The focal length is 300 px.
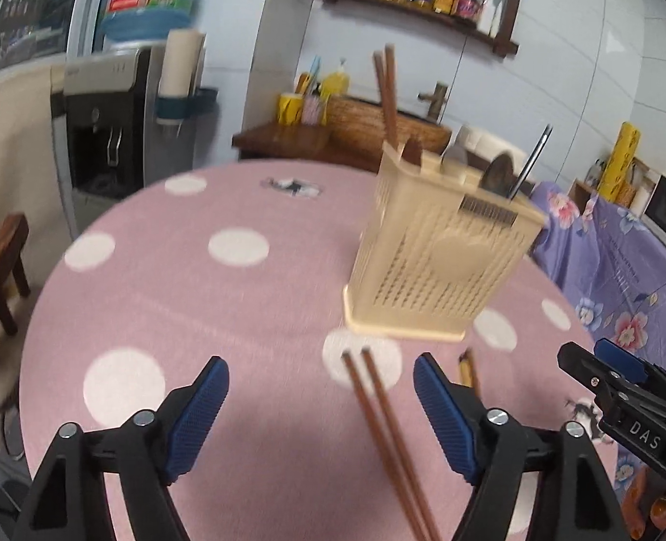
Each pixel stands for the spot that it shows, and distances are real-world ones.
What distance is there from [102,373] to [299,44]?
1.17 m

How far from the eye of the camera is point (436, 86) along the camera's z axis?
2.777 feet

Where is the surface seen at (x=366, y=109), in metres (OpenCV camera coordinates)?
(0.085, -0.401, 0.653)

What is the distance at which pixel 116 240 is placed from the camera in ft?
0.91

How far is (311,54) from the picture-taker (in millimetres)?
910

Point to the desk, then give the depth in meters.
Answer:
(176, 294), 0.245 meters

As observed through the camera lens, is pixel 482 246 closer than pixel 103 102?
Yes

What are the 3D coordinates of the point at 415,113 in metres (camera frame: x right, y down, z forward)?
(0.321, -0.603, 0.988)

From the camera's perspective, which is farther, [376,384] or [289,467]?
[376,384]

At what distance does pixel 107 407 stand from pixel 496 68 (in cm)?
134.2

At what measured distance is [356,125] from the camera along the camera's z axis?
2.277ft

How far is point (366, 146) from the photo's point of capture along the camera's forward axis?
72.4 centimetres

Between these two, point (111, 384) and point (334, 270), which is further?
point (334, 270)

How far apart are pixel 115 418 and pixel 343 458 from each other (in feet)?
0.52

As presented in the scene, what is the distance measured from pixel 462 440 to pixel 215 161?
3.077ft

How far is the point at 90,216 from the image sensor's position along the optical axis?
25.77 inches

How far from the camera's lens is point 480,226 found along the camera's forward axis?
0.20 metres

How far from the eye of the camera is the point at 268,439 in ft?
0.55
